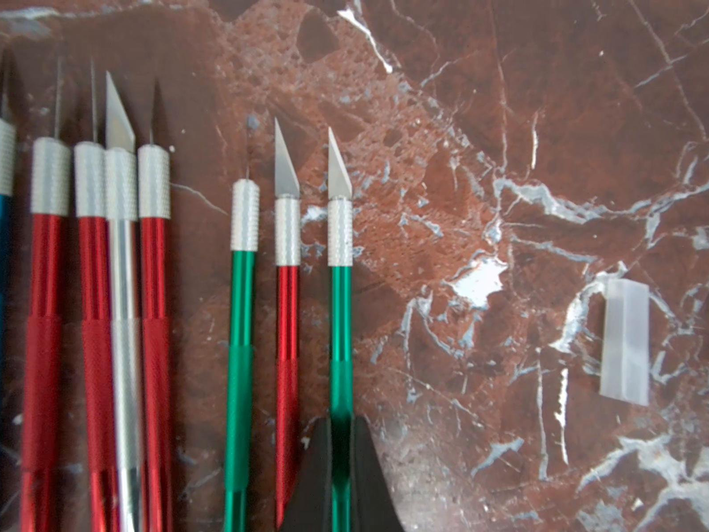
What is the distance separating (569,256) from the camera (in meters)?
0.12

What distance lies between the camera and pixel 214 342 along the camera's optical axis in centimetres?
9.4

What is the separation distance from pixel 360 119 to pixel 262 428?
103 mm

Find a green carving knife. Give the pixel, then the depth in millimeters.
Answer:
(340,322), 96 millimeters

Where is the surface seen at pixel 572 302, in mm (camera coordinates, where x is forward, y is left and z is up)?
(116, -82, -13)

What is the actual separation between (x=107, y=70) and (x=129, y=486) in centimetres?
11.9

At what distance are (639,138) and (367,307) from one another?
0.416ft

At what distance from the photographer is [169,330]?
0.299 ft

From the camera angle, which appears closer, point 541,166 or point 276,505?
point 276,505

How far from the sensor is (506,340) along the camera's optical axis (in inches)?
4.36

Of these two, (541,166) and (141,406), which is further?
(541,166)

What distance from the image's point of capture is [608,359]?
0.11 metres

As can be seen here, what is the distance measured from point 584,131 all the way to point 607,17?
4.6 cm

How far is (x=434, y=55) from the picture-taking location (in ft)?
0.36

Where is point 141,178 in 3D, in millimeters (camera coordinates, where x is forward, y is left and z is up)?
(86, 64, 24)

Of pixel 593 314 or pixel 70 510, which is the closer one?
pixel 70 510

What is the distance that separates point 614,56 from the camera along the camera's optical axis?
4.87 inches

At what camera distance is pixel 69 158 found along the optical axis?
8.5cm
